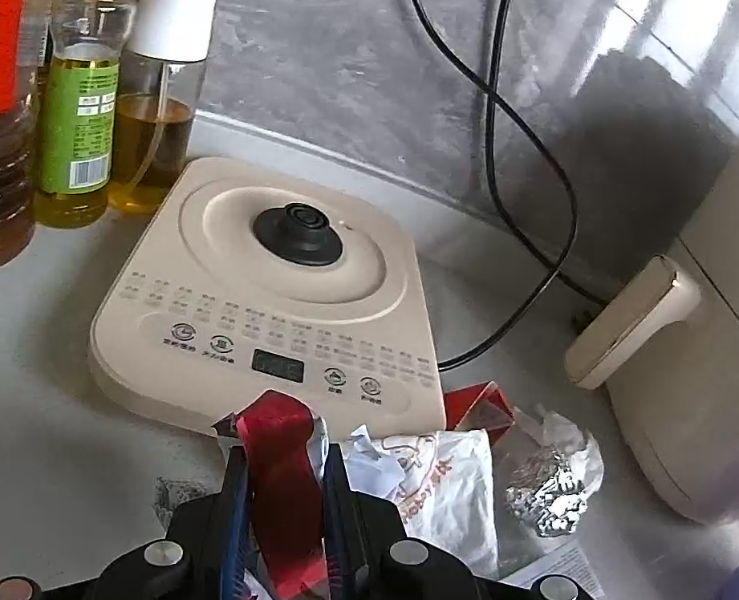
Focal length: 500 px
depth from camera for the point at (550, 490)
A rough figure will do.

Around 220 mm

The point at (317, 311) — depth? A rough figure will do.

Around 254 mm

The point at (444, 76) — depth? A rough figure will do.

Around 332 mm

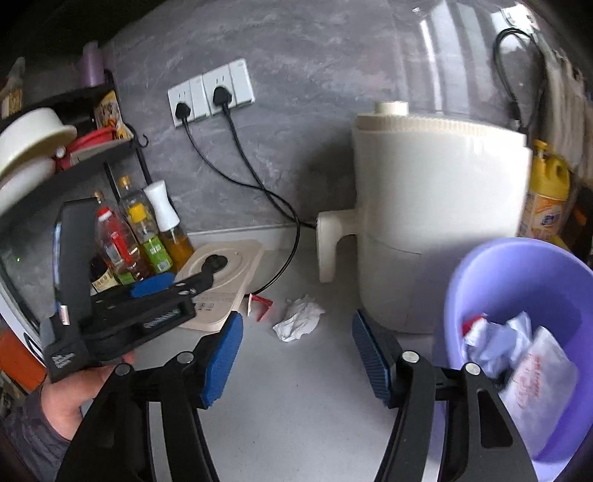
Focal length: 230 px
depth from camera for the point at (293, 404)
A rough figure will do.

Around 219 mm

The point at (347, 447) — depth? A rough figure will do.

Around 166 mm

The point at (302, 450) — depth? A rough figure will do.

Around 171 mm

